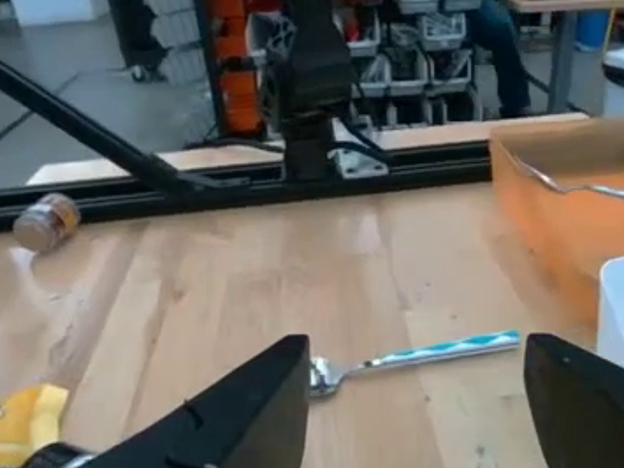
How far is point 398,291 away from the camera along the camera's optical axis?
1.498 ft

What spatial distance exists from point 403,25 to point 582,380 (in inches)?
85.11

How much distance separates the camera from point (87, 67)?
4119mm

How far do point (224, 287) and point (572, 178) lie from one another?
1.250ft

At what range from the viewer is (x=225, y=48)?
2.468 m

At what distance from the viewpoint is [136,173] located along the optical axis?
59.7cm

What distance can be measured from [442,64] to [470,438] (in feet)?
6.585

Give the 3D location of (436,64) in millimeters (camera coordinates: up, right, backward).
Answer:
(643, 480, -2135)

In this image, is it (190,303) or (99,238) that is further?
(99,238)

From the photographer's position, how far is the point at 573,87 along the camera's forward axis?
2514 millimetres

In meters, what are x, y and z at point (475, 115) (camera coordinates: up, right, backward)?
(0.463, 0.645, -2.181)

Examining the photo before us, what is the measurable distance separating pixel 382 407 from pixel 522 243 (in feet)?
0.745

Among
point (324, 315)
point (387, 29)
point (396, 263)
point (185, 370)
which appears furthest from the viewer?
point (387, 29)

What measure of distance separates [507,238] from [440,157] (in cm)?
16.6

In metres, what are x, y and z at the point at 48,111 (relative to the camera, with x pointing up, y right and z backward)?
(0.115, -0.248, -0.563)

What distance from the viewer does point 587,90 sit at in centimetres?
249.7

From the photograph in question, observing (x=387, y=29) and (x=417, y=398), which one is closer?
(x=417, y=398)

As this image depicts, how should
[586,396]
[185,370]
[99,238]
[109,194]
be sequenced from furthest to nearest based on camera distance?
[109,194] > [99,238] > [185,370] > [586,396]

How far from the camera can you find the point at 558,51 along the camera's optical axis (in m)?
2.359

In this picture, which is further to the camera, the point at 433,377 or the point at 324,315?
the point at 324,315

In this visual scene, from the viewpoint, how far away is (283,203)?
0.614 metres

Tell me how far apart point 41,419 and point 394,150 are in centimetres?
45.2

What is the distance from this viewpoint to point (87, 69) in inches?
160.57
